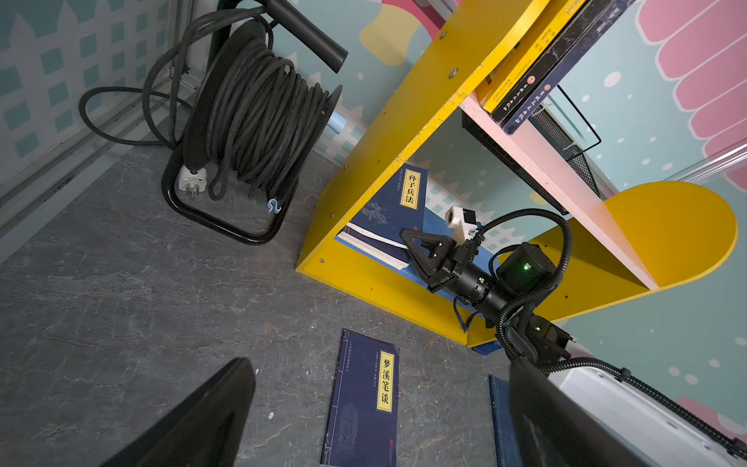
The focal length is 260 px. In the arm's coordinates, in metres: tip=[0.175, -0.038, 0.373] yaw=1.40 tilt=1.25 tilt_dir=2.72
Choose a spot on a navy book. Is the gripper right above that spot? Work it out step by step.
Navy book: at (362, 422)
Going straight down, the gripper lands at: (201, 433)
Gap right in the image ~ 0.233 m
Gap up in the image ~ 0.022 m
Image right, in the arm's axes = (cos(yaw), sin(yaw)) = (cos(1.40), sin(1.40)) = (0.170, 0.985)
Image up, in the arm's axes = (-sin(yaw), cos(yaw)) = (-0.985, 0.170)
Move = gap right * image right + gap up * image up = 0.233 * (0.170, 0.985) + 0.022 * (-0.985, 0.170) = (0.018, 0.233) m
New position = tip + move = (0.175, -0.038) + (0.018, 0.233) = (0.193, 0.195) m
Length of the move = sqrt(0.018**2 + 0.233**2) = 0.234 m
Lined up (within 0.02 m)? 0.234 >= 0.02, so no
